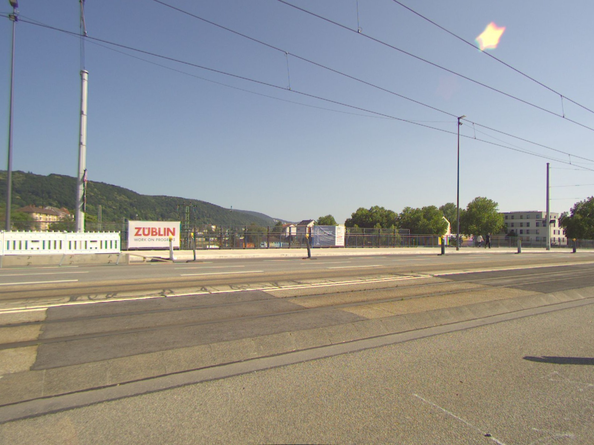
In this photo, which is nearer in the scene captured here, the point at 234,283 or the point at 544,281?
the point at 234,283

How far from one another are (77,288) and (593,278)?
41.5ft

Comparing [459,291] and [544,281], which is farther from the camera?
[544,281]

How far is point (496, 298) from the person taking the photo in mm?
6846

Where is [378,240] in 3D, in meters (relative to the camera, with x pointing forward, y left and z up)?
(35.98, -7.98, -1.66)

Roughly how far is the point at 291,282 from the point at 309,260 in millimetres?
9672

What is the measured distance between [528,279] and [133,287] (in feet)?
32.0

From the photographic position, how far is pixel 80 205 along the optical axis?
19534mm

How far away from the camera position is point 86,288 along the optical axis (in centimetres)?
753

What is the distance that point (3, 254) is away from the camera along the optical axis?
14909mm

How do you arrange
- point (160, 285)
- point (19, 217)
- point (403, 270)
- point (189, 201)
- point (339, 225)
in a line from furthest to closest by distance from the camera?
point (189, 201) > point (339, 225) > point (19, 217) > point (403, 270) > point (160, 285)

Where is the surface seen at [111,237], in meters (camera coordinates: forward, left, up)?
(16.89, 8.56, -0.65)

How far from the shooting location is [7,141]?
18134 millimetres

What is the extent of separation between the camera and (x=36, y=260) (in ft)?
50.6

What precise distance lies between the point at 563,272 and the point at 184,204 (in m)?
40.6

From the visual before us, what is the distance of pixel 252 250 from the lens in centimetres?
2451

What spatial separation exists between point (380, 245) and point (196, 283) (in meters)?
27.0

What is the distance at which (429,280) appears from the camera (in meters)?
9.03

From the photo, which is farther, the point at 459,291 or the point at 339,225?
the point at 339,225

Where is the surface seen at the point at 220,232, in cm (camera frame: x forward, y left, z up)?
(2796, 587, -75)

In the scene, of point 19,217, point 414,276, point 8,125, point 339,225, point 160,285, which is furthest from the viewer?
point 339,225

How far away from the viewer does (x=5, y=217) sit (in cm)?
1793

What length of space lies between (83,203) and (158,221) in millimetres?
6210
